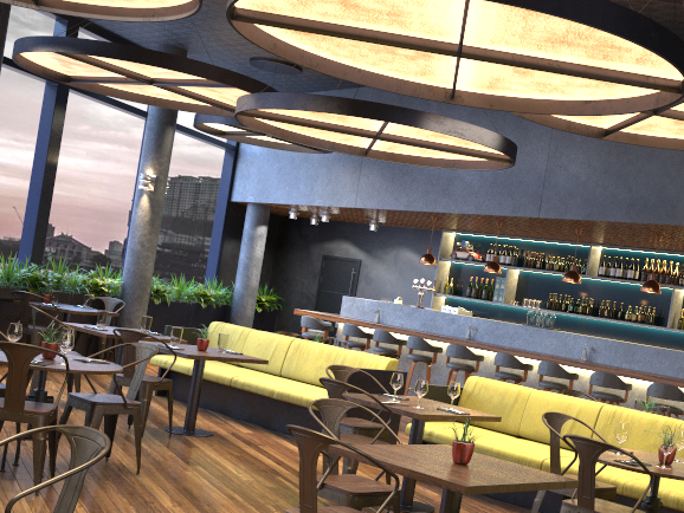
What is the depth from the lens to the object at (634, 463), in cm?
635.3
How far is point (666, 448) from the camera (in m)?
6.299
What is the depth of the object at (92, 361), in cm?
729.1
